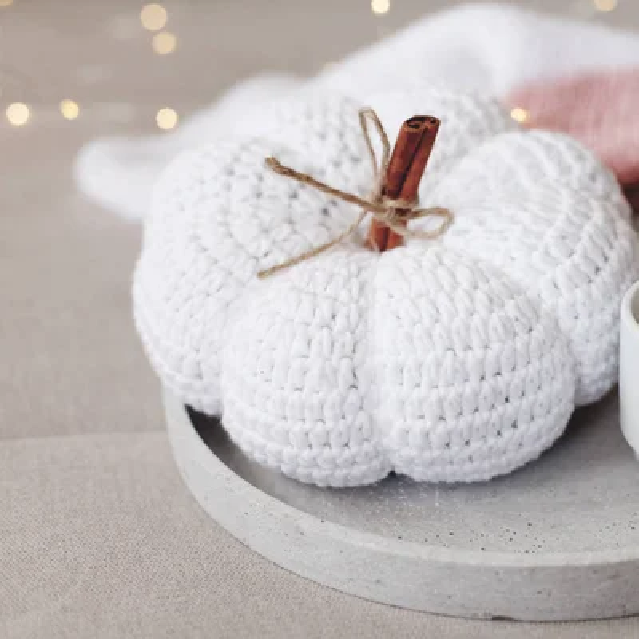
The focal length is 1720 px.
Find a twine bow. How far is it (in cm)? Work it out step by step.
Location: (368, 203)
Endpoints: (257, 273), (451, 211)
Apparent size = sqrt((451 - 257)^2 + (273 - 211)^2) = 204 px
True size: about 7.2 cm
Distance = focal length * true size / apparent size = 1720 * 7.2 / 204 = 60.7 cm
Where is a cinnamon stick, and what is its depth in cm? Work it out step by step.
Location: (404, 173)
Endpoints: (377, 250), (425, 115)
Apparent size = sqrt((425 - 377)^2 + (250 - 115)^2) = 143 px
True size: about 5.0 cm
Distance = focal length * true size / apparent size = 1720 * 5.0 / 143 = 60.1 cm
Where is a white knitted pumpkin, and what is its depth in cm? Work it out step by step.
Location: (387, 313)
Endpoints: (138, 294), (631, 280)
Apparent size = sqrt((631 - 138)^2 + (294 - 280)^2) = 493 px
True size: about 17.0 cm
Distance = focal length * true size / apparent size = 1720 * 17.0 / 493 = 59.3 cm
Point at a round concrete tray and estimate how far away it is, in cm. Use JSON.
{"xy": [529, 519], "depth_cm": 58.5}
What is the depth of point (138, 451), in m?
0.650
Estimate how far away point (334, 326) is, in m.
0.575
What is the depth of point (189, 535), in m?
0.594
